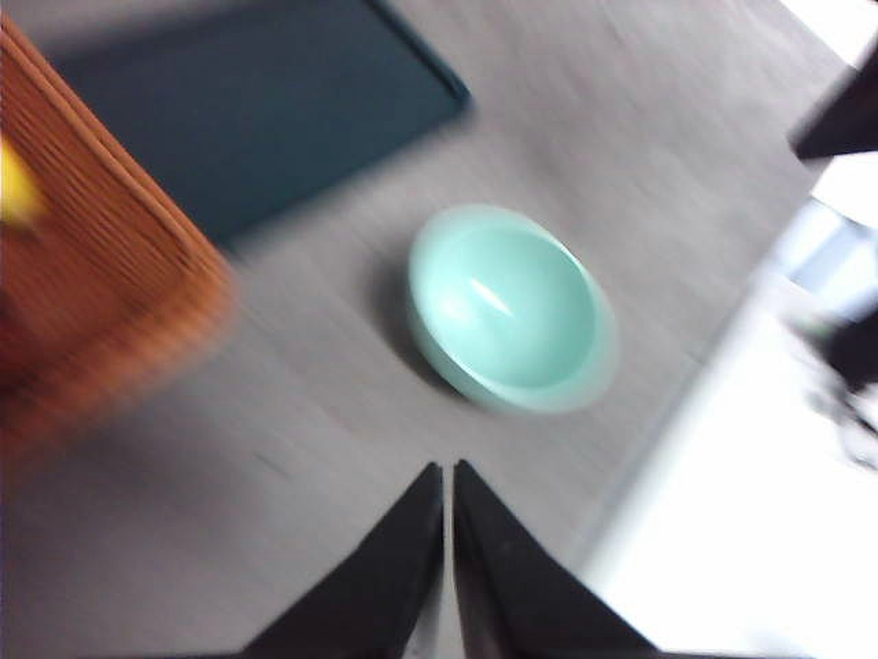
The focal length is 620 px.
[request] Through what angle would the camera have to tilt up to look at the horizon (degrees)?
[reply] 55°
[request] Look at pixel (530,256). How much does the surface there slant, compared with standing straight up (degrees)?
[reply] 22°
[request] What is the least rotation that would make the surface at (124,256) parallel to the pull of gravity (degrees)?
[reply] 24°
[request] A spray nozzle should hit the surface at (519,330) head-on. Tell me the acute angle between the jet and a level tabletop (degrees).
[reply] 61°
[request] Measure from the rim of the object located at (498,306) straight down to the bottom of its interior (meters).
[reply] 0.05 m
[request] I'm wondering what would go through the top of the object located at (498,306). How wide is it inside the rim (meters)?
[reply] 0.11 m
